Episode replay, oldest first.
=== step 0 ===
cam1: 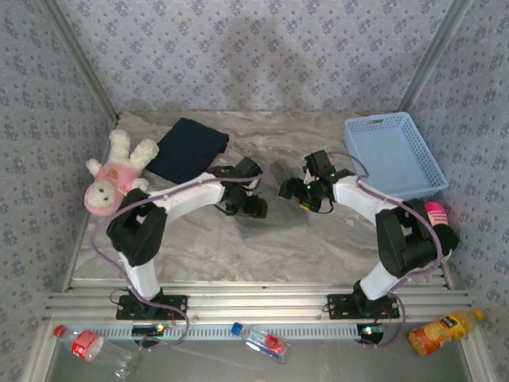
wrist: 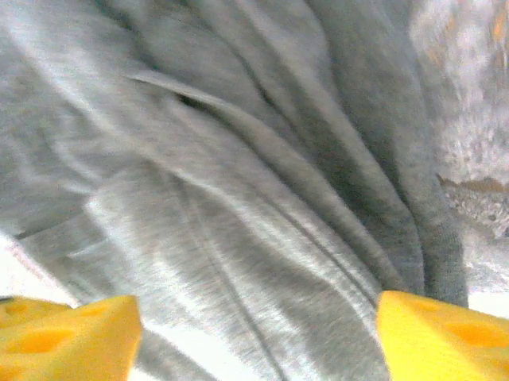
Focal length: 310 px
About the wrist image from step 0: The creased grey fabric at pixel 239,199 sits four inches from the camera.
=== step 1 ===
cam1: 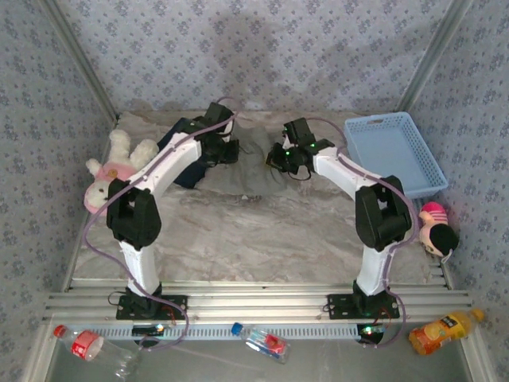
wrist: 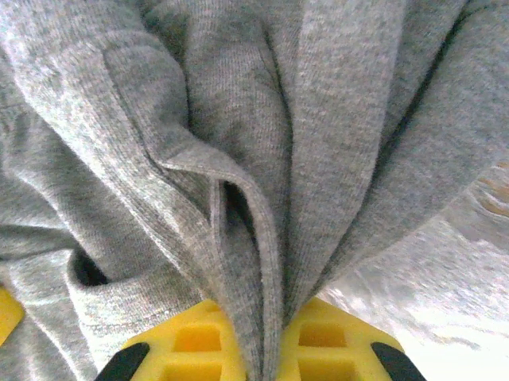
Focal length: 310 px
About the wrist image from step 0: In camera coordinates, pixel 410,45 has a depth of four inches.
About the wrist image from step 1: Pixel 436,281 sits seven inches from the camera.
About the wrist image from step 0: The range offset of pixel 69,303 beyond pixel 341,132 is three inches.
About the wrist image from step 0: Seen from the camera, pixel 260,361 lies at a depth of five inches.
